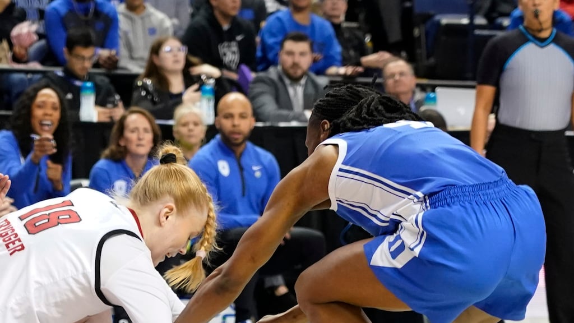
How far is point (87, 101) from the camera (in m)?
17.672
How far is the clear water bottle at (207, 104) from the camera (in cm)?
1856.2
